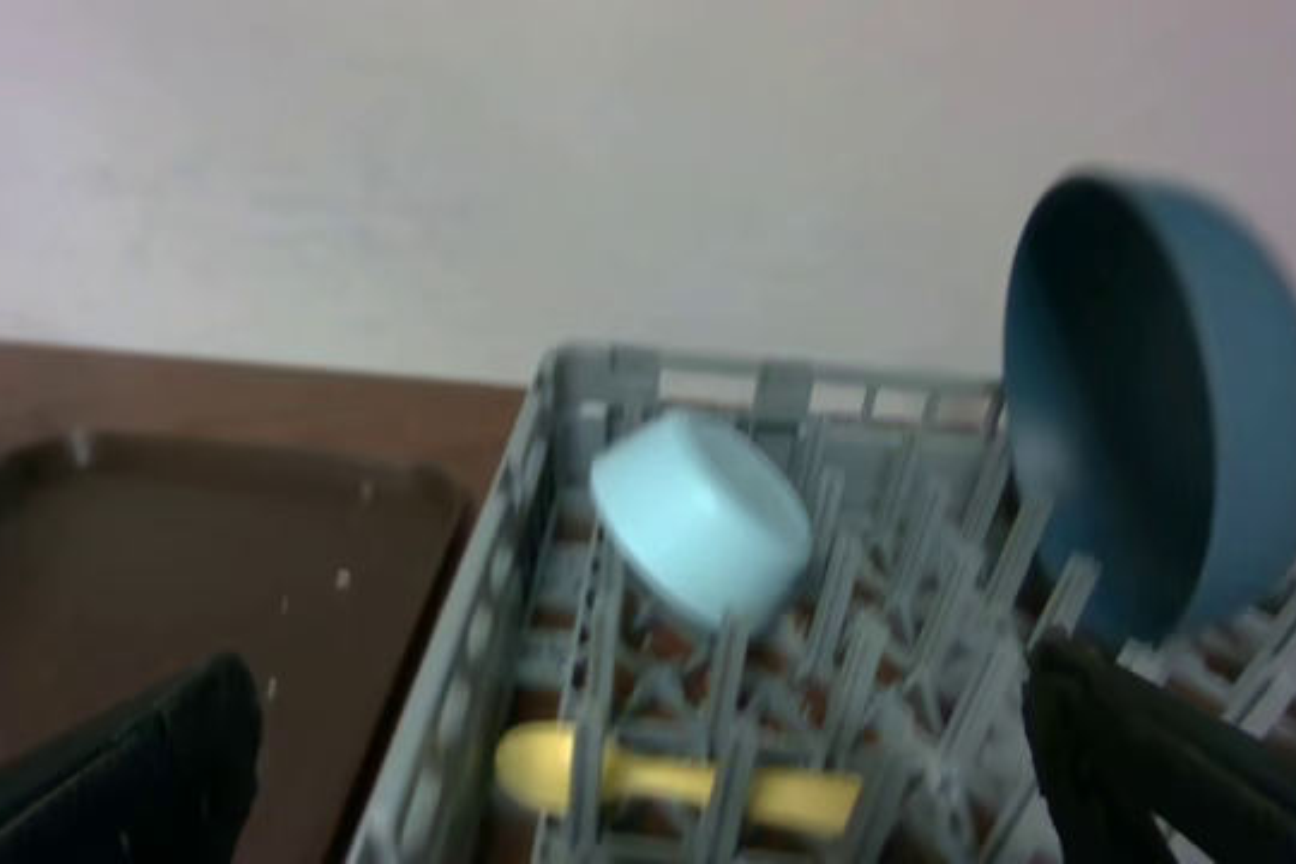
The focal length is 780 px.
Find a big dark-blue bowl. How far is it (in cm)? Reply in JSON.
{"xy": [1158, 351], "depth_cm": 35.4}
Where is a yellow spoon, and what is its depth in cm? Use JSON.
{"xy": [802, 800], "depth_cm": 31.0}
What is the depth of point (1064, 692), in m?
0.088
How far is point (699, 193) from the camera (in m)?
0.550
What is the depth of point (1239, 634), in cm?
41.4
